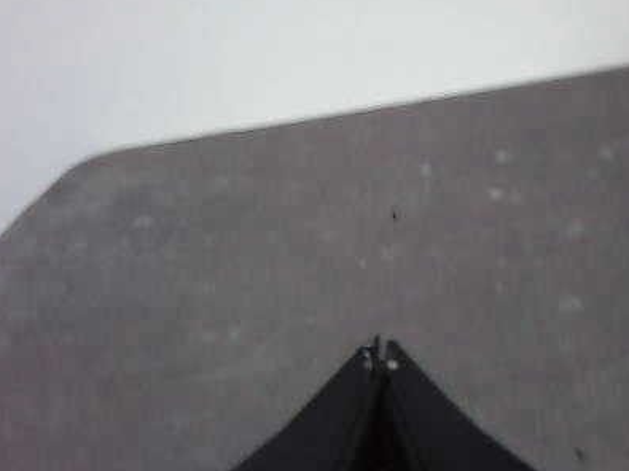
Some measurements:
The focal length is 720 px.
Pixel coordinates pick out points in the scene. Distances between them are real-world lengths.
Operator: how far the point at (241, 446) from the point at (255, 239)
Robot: Approximately 0.21 m.
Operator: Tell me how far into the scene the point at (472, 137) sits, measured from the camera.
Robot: The camera is 0.63 m from the point at (472, 137).
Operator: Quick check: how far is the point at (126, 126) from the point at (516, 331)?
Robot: Approximately 0.53 m.
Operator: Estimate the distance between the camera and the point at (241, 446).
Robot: About 0.34 m from the camera.
